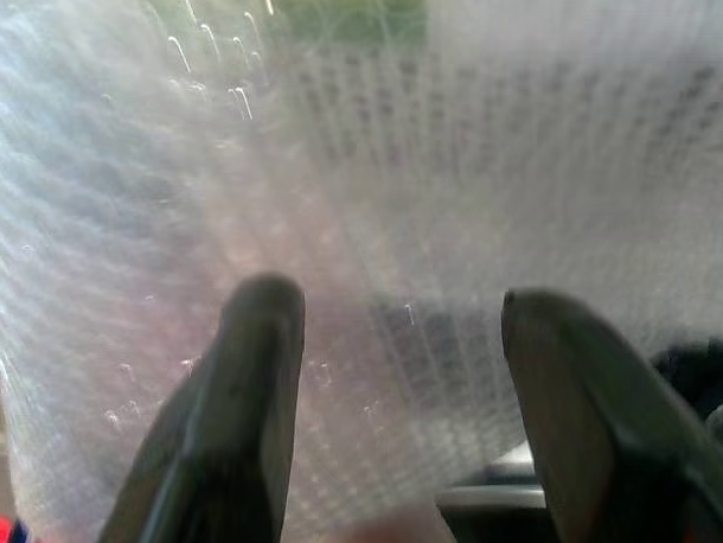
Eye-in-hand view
How far apart are point 80,331 and point 110,296 in real space, point to point, in inches?
~0.6 inches
How far is point 90,133 away from point 89,435, in inches?
~3.5 inches
Looking at this photo, what's the depth of point 110,296, in inches?
~4.4 inches
closer to camera: point 89,435 or point 11,187?
Point 11,187
